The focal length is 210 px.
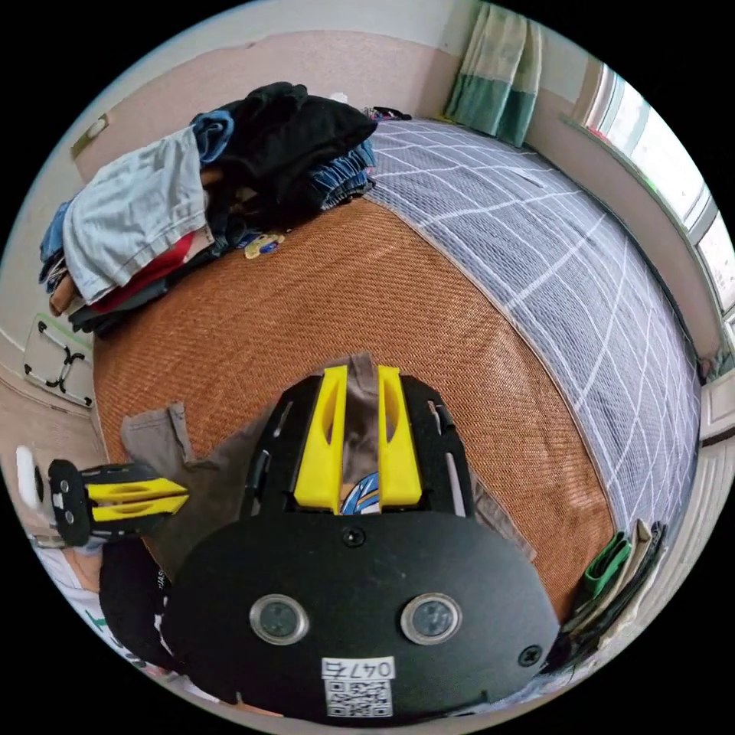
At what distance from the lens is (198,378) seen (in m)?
0.27

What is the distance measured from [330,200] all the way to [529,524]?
679 mm

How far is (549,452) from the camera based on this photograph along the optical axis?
26.4cm

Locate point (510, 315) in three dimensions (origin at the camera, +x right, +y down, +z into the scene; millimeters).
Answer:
(248, -105, 317)

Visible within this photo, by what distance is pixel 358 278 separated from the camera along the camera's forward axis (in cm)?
32.1

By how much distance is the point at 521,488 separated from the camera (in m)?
0.25

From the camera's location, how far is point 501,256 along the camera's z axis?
35.3 centimetres

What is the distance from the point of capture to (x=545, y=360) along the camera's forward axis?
300 mm

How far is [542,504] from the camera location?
0.24 metres

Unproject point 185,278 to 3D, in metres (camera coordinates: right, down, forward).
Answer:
(-0.375, -0.200, 0.319)

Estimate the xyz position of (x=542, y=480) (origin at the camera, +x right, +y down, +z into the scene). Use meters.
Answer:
(0.283, 0.169, 0.253)

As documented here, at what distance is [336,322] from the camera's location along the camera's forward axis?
300 millimetres

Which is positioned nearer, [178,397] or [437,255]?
[178,397]

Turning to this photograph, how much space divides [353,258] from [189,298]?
31.8 centimetres

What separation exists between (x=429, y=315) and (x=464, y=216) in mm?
312

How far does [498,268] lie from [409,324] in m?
0.24

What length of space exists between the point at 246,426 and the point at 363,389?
0.542ft

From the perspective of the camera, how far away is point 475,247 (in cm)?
35.4

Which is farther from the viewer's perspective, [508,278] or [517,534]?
[508,278]

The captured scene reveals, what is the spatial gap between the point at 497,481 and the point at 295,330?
365 millimetres
